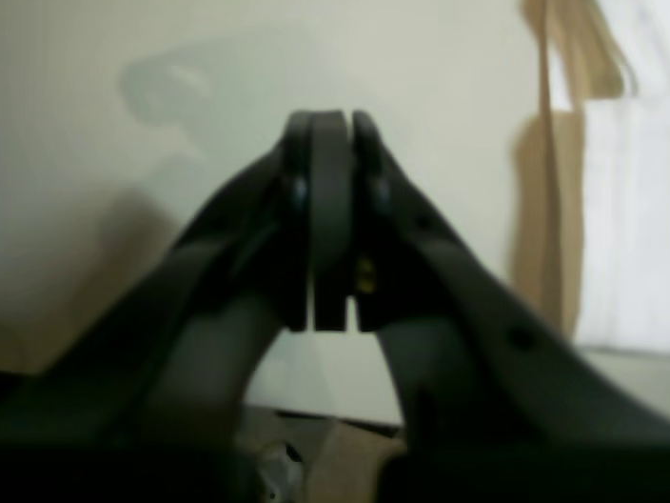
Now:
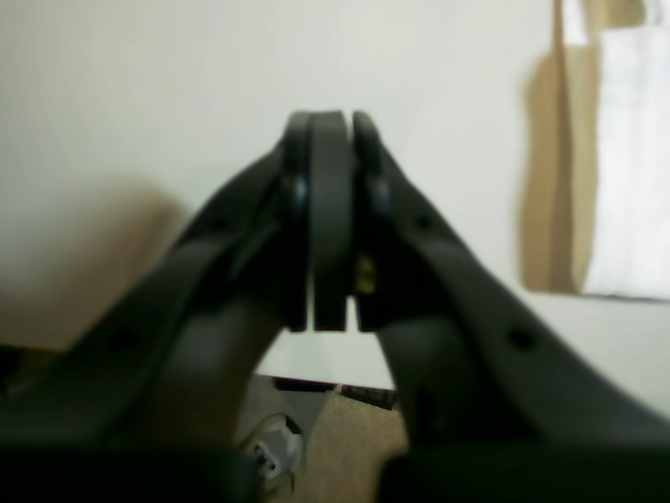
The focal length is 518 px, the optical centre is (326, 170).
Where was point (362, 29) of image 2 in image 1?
[363, 86]
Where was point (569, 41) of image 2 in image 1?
[555, 107]
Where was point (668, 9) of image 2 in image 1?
[642, 83]
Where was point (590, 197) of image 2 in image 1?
[577, 254]
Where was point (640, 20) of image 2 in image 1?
[618, 92]
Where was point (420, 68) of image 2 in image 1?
[417, 125]
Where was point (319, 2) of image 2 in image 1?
[323, 59]
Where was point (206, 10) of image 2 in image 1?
[215, 62]
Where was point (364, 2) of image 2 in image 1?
[365, 61]
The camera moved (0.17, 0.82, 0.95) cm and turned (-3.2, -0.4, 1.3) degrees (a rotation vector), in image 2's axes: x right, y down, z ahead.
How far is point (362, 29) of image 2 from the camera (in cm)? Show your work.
In image 1: (363, 86)
Lens distortion: small
Without the rotation = (363, 86) rotated by (3.2, 0.4, -1.3) degrees = (365, 55)
Disparity in y = 55 − 29 = 26 px
Pixels from centre = 55 − 170 = -115 px
Depth = (focal length × move down − pixels from centre × move ahead) ÷ disparity = (518 × 0.82 − (-115) × 0.95) ÷ 26 = (424.76 − (-109.25)) ÷ 26 = 534.01 ÷ 26 = 20.5 cm
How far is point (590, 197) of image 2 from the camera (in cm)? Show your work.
In image 1: (577, 254)
Lens distortion: small
Without the rotation = (577, 254) rotated by (3.2, 0.4, -1.3) degrees = (581, 219)
Disparity in y = 219 − 197 = 22 px
Pixels from centre = 219 − 170 = 49 px
Depth = (focal length × move down − pixels from centre × move ahead) ÷ disparity = (518 × 0.82 − 49 × 0.95) ÷ 22 = (424.76 − 46.55) ÷ 22 = 378.21 ÷ 22 = 17.2 cm
